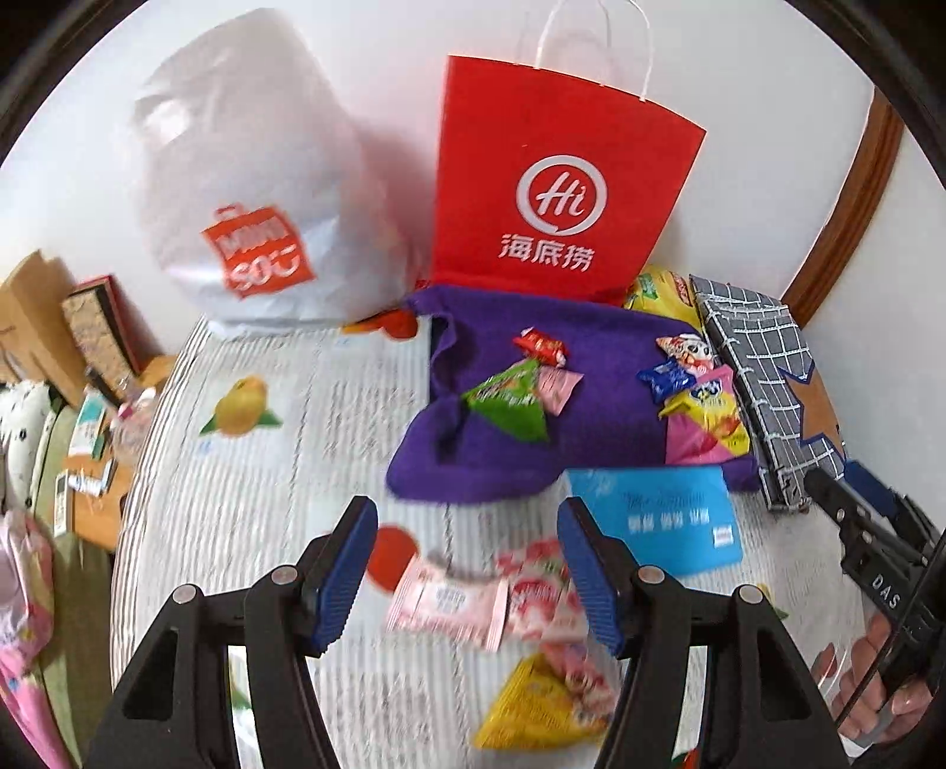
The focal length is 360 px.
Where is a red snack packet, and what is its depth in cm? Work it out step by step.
Location: (533, 343)
Opposite edges: (519, 336), (566, 360)
Span in the image = sqrt((566 - 519)^2 + (360 - 336)^2) = 53 px
Actual span: about 4.8 cm
Distance from the camera = focal length * actual span / span in the image = 360 * 4.8 / 53 = 32.6 cm
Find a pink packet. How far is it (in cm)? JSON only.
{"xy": [428, 601], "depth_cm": 21.2}
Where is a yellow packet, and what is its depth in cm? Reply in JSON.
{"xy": [533, 714], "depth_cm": 16.3}
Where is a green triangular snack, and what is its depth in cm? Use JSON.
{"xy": [507, 398], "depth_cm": 26.4}
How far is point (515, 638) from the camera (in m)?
0.22
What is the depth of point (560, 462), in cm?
30.1
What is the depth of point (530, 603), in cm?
20.7
